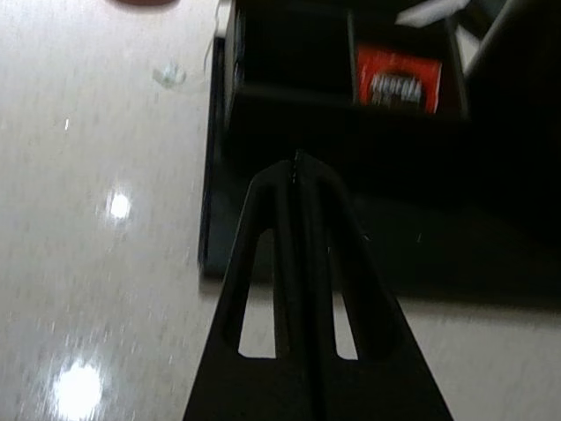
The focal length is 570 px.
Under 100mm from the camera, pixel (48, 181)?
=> No
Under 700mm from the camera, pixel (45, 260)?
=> Yes
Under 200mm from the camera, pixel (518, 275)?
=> No
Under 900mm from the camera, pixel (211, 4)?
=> Yes
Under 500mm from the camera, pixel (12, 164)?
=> Yes
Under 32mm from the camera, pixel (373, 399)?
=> No
